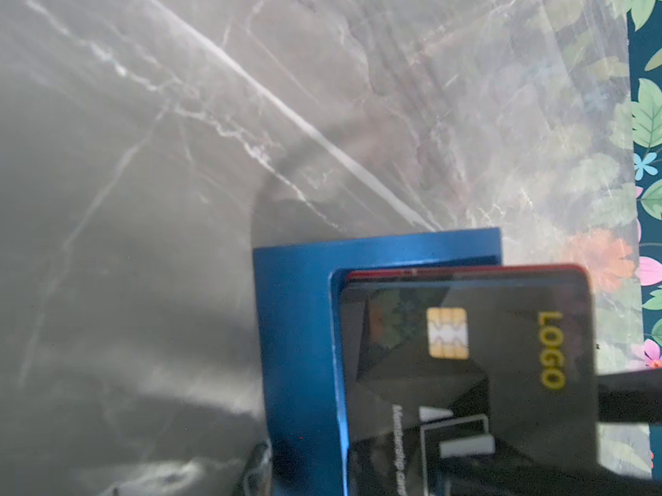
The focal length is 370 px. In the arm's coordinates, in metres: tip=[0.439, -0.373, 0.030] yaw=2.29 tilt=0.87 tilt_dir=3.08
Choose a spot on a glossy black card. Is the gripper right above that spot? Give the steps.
Glossy black card: at (469, 377)
Going straight down, the gripper lands at: (316, 459)
Offset right in the image ≈ 0.014 m
Offset up in the image ≈ 0.022 m
Image right, in the arm's axes = (cos(yaw), sin(yaw)) = (cos(2.29), sin(2.29)) = (-0.659, 0.752)
Image up, in the arm's axes = (-sin(yaw), cos(yaw)) = (-0.752, -0.659)
Move = offset right × image right + offset up × image up = 0.014 × (-0.659, 0.752) + 0.022 × (-0.752, -0.659) = (-0.026, -0.004) m
New position = tip + move = (0.439, -0.373) + (-0.026, -0.004) = (0.413, -0.377) m
Length of the move = √((-0.026)² + (-0.004)²) = 0.026 m
Lined up (within 0.02 m)? 0.026 ≥ 0.02, so no
